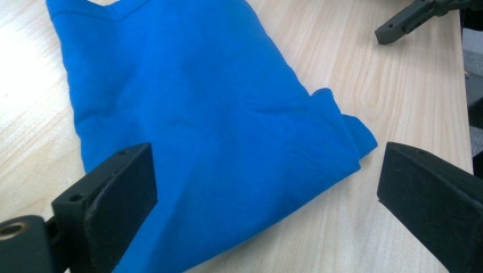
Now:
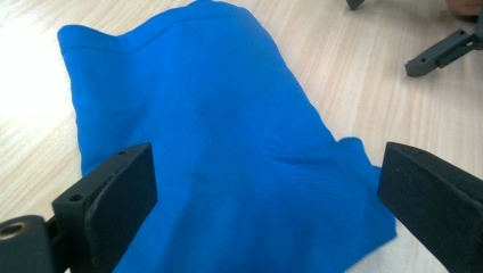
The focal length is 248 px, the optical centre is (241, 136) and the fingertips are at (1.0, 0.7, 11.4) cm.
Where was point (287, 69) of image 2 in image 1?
[266, 35]
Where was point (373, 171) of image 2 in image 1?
[342, 119]
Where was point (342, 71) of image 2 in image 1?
[318, 39]
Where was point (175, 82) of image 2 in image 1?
[161, 45]
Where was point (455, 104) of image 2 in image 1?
[420, 67]
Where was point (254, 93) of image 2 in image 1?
[235, 55]
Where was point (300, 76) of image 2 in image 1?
[279, 43]
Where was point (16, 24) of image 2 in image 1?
out of view
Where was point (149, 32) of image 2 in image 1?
[136, 2]
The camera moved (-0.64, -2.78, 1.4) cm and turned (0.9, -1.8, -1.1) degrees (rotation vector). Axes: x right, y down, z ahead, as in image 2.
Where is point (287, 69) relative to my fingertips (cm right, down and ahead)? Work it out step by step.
In image 1: (266, 35)
Lens distortion: small
Without the rotation = (266, 35) rotated by (-0.9, 1.8, 1.1) degrees = (276, 40)
Parallax in y = 40 - 69 = -29 px
Pixels from centre = 40 - 136 = -96 px
Depth = (focal length * move down - pixels from centre * move ahead) / parallax = (248 * (-2.78) - (-96) * 1.4) / (-29) = (-689.44 - (-134.4)) / (-29) = -555.04 / (-29) = 19.1 cm
Right of the camera = (x - centre x) * depth / focal length = (287 - 241) * 19.1 / 248 = 3.5 cm
Down from the camera = (y - centre y) * depth / focal length = (69 - 136) * 19.1 / 248 = -5.2 cm
From the fingertips = (right, down, depth) - fingertips = (3.5, -5.2, 19.1) - (1.0, 0.7, 11.4) = (2.5, -5.9, 7.7) cm
Between the fingers? no
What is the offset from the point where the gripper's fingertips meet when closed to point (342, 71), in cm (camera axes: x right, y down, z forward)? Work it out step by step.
In image 1: (318, 39)
Lens distortion: small
Without the rotation = (318, 39) rotated by (-0.9, 1.8, 1.1) degrees = (328, 44)
Parallax in y = 44 - 71 = -27 px
Pixels from centre = 44 - 136 = -92 px
Depth = (focal length * move down - pixels from centre * move ahead) / parallax = (248 * (-2.78) - (-92) * 1.4) / (-27) = (-689.44 - (-128.8)) / (-27) = -560.64 / (-27) = 20.8 cm
Right of the camera = (x - centre x) * depth / focal length = (342 - 241) * 20.8 / 248 = 8.5 cm
Down from the camera = (y - centre y) * depth / focal length = (71 - 136) * 20.8 / 248 = -5.5 cm
From the fingertips = (right, down, depth) - fingertips = (8.5, -5.5, 20.8) - (1.0, 0.7, 11.4) = (7.5, -6.2, 9.4) cm
Between the fingers? no
